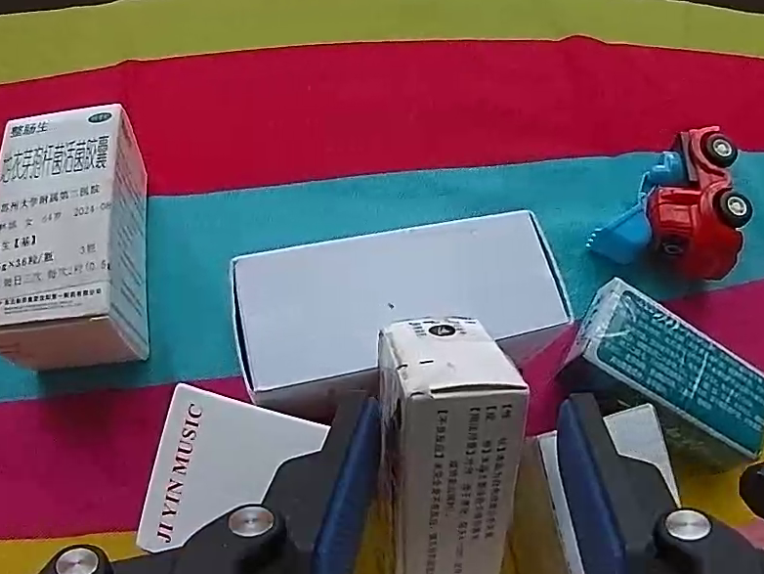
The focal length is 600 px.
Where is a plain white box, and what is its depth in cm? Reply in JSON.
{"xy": [399, 297], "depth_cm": 14.5}
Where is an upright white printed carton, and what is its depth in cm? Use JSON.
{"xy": [446, 472], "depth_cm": 10.9}
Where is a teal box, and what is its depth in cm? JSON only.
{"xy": [682, 375], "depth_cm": 16.9}
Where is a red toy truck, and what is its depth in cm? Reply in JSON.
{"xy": [690, 210], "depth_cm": 20.0}
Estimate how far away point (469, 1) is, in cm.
26.5
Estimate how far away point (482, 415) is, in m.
0.108
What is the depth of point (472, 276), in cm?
15.3
